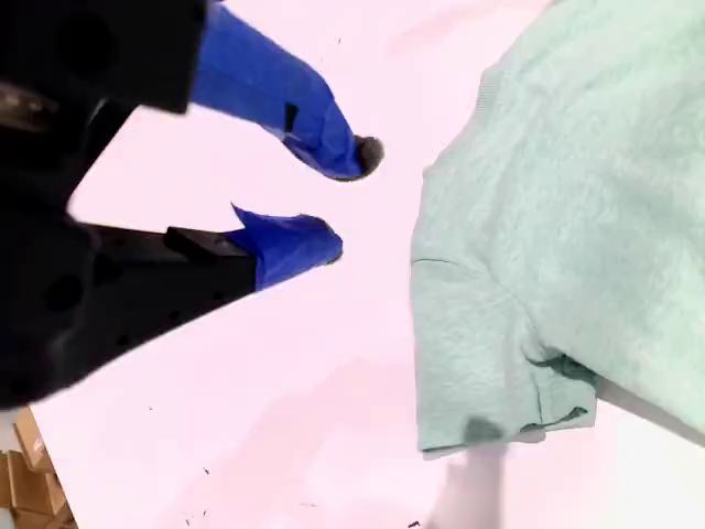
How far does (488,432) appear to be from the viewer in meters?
0.16

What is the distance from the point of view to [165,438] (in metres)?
0.27

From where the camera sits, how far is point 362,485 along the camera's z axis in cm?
19.0

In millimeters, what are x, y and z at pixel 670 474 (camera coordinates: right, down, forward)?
(80, 66, 132)

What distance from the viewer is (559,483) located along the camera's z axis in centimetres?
14.8

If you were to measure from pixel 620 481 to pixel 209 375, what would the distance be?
213 millimetres

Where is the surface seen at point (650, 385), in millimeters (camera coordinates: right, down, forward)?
(79, 41, 140)

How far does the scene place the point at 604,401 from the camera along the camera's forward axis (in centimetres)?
15.0

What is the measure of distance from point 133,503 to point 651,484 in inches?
9.75

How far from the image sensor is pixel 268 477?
0.22m

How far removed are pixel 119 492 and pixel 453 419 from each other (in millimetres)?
206

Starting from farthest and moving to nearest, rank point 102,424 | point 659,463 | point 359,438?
point 102,424 → point 359,438 → point 659,463

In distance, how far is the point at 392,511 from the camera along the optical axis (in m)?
0.18

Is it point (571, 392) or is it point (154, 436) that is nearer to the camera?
point (571, 392)

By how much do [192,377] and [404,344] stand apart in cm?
14.4

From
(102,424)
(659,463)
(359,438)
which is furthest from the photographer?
(102,424)

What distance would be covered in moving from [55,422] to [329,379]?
21.7 centimetres

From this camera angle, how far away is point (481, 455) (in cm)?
16.6

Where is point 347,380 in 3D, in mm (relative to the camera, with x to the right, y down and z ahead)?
(-14, 64, 217)

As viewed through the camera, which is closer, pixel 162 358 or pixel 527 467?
pixel 527 467

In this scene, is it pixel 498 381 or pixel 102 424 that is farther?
pixel 102 424

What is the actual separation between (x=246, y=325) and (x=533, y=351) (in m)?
0.17

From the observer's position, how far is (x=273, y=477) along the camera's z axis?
219 millimetres
